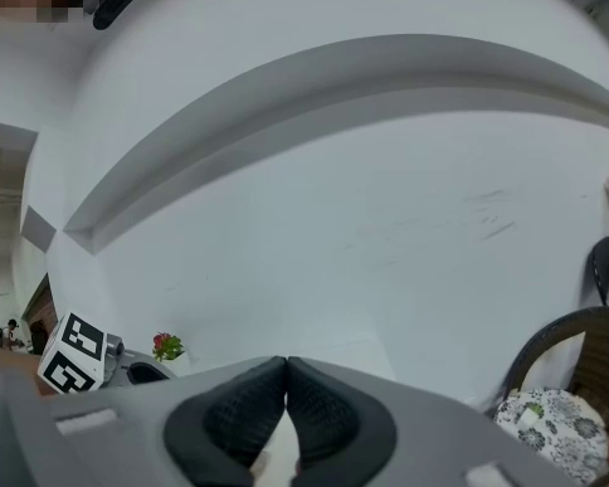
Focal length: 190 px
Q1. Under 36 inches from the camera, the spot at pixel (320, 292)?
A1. yes

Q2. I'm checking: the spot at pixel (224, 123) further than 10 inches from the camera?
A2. yes

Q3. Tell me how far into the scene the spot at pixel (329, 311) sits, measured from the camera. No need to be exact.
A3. Around 20 inches.

